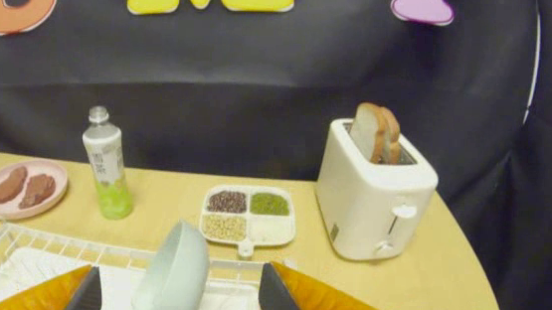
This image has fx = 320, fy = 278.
- What is the distance between the camera and the point at (58, 10) (metres)? Leave out the unit.
= 0.508
- Out of the pink dish at (22, 187) and the white toaster at (373, 200), which one is the farther away?
= pink dish
- What distance separates the wooden table at (437, 279) from the camera (metres)? Leave out the unit.
= 0.449
- What's the camera depth reading for the point at (18, 96) (metres)? Leave out the unit.
= 0.585
- The white toaster at (373, 200) to the pink dish at (22, 187), how far (metres)? Leave out the unit.
= 0.642
- checking depth order, the bottle at (105, 177) or the point at (193, 214) nearer the camera?
= bottle at (105, 177)
- Distance from camera to the point at (460, 167): does it exceed 2 m? Return a boolean.
= false
